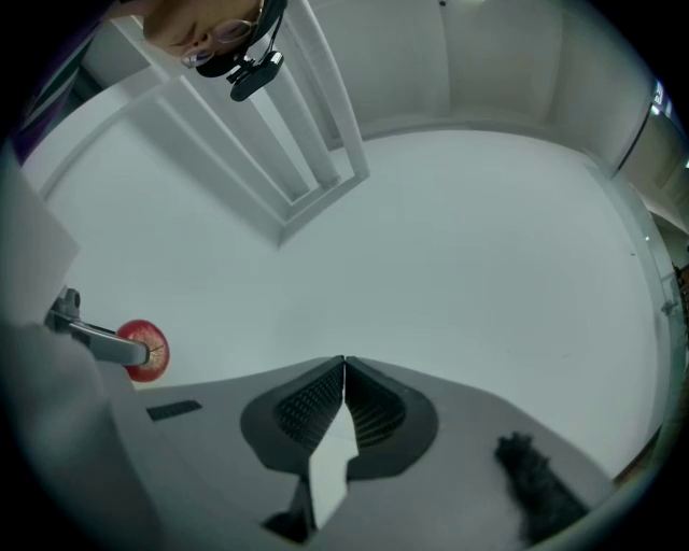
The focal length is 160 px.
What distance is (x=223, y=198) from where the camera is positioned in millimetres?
563

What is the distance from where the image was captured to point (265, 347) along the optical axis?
0.667 m

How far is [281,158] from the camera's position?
0.789 metres

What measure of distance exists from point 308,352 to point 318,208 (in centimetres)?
77.1

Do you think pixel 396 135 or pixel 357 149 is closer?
pixel 357 149

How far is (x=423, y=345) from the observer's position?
0.455 meters

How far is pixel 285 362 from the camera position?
0.604 m

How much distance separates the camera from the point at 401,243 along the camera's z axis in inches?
25.06

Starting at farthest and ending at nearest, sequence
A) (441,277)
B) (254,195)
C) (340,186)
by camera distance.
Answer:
1. (340,186)
2. (254,195)
3. (441,277)

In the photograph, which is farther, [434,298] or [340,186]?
[340,186]

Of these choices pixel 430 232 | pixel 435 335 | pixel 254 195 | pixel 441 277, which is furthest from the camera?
pixel 254 195

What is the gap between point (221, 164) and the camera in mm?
528

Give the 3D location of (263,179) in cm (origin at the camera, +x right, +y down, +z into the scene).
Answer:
(-47.0, -54.2, 79.0)

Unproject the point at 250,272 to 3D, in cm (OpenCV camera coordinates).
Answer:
(-45.1, -0.7, 70.3)

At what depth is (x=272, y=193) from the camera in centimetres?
87.0

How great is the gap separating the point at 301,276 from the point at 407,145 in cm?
109.5

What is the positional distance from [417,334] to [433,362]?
0.327 ft

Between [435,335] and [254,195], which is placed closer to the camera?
[435,335]

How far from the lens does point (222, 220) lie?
56.5 centimetres

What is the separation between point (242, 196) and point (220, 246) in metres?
0.286

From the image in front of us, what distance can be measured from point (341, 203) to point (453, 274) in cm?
66.0

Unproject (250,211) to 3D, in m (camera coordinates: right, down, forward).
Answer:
(-0.477, -0.314, 0.715)

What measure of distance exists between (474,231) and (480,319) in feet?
1.144
